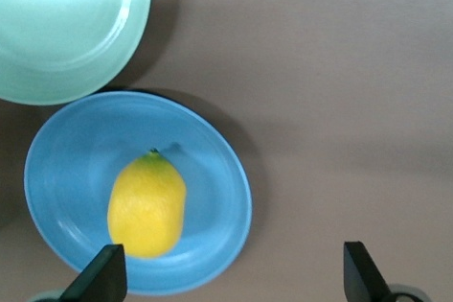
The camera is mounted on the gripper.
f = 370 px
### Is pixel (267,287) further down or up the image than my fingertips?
down

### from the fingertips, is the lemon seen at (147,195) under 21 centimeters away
yes

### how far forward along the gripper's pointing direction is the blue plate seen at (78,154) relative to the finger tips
around 16.5 centimeters

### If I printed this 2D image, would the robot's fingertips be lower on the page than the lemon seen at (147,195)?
yes

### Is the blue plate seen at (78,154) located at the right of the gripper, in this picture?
no

